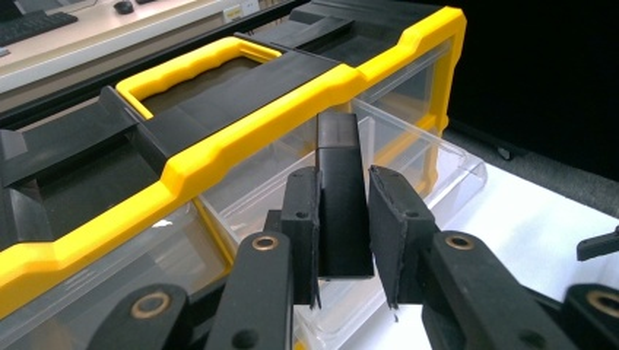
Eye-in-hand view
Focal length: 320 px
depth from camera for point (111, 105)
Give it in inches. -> 8.4 inches
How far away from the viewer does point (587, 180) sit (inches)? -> 50.2 inches
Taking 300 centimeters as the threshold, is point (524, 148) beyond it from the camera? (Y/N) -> N
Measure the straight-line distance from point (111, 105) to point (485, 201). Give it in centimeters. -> 50.5 centimeters
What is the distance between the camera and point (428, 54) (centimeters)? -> 24.7 centimeters
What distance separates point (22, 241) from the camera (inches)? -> 5.1 inches
